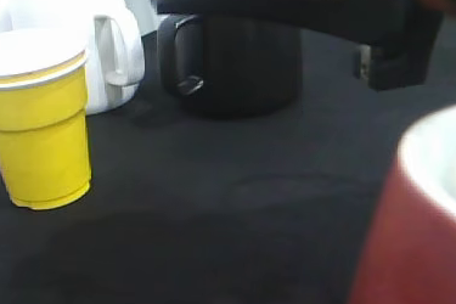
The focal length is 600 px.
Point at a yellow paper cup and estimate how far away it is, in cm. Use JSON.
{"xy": [35, 120], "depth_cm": 30.1}
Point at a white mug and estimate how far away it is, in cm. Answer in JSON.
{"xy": [107, 35], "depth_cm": 41.8}
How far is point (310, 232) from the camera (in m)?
0.282
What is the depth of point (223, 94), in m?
0.398
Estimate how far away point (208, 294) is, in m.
0.252
